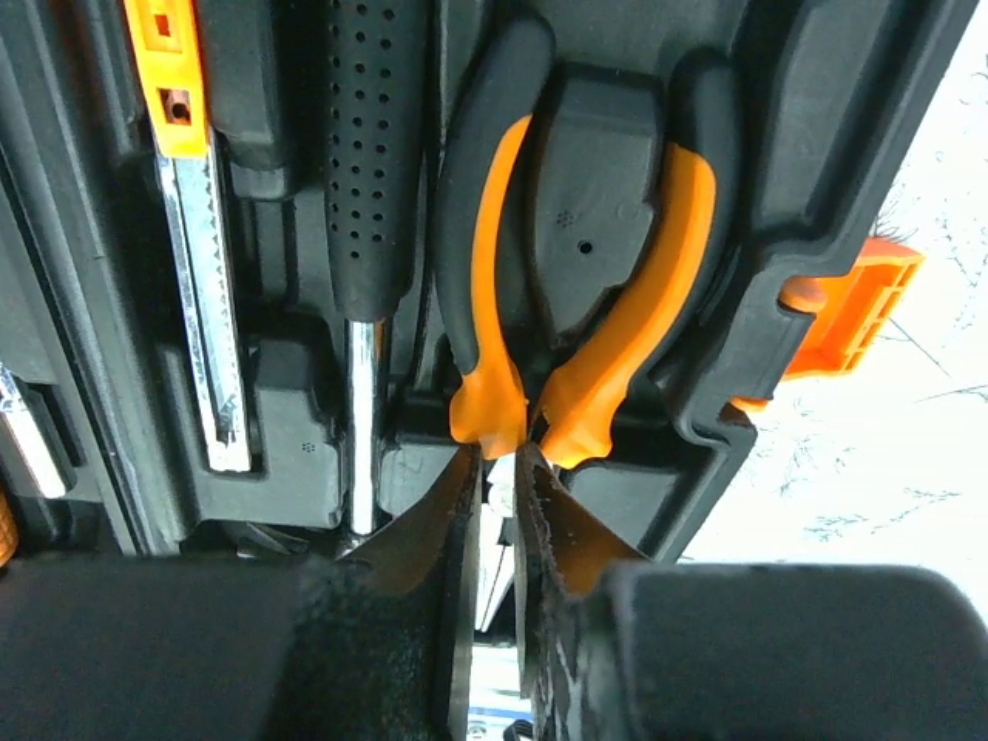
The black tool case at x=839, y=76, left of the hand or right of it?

Right.

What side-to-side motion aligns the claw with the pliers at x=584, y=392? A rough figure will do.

Right: 21 mm.

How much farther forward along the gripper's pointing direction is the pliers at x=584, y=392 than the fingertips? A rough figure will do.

9 mm.

